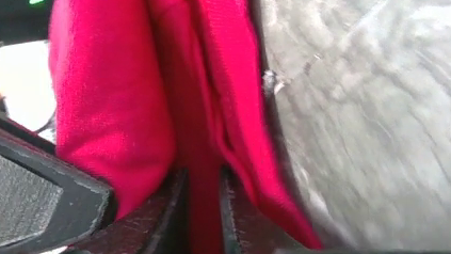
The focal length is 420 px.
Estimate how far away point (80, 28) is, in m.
0.11
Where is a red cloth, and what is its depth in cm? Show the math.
Position in the image: (157, 67)
Edge pixels: (58, 147), (261, 98)
Apparent size = √((261 - 58)² + (147 - 98)²) = 209 px
True size ≈ 5.6 cm
Distance from the camera = focal length · true size / apparent size = 420 · 5.6 / 209 = 11.3 cm
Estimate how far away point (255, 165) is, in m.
0.12
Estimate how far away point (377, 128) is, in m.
0.08
